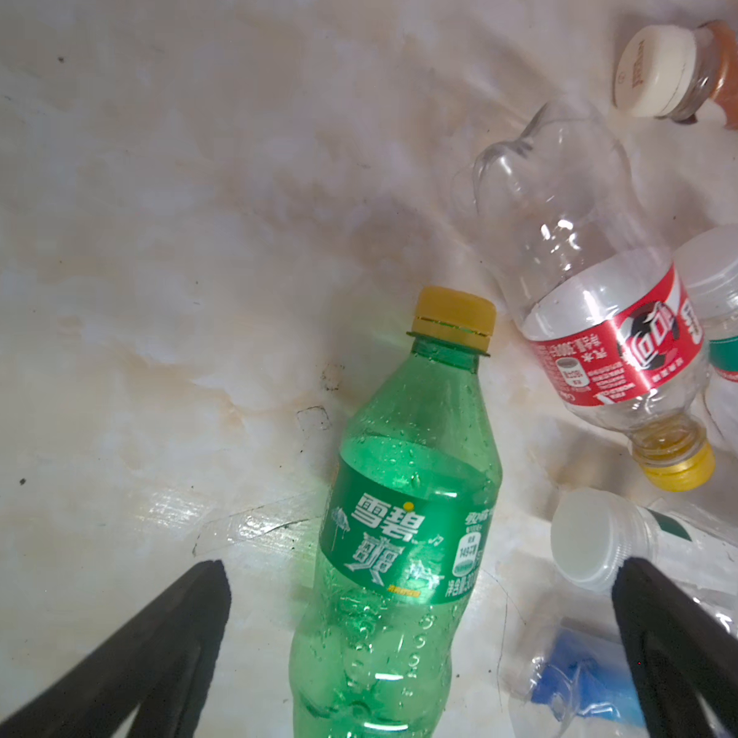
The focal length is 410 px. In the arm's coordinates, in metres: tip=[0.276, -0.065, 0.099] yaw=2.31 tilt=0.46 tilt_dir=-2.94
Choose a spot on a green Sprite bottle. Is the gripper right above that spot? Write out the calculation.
Green Sprite bottle: pixel (411, 485)
Going straight down, the gripper lands at: (385, 517)
Gap right in the image ~ 0.009 m
Gap up in the image ~ 0.010 m
Image right, in the arm's axes = (cos(yaw), sin(yaw)) = (cos(2.31), sin(2.31)) = (-0.674, 0.739)
Image up, in the arm's axes = (-sin(yaw), cos(yaw)) = (-0.739, -0.674)
Move = gap right * image right + gap up * image up = 0.009 * (-0.674, 0.739) + 0.010 * (-0.739, -0.674) = (-0.013, 0.000) m
New position = tip + move = (0.276, -0.065) + (-0.013, 0.000) = (0.263, -0.065) m
Length of the move = sqrt((-0.013)**2 + 0.000**2) = 0.013 m
Lined up (within 0.02 m)? 0.013 < 0.02, so yes
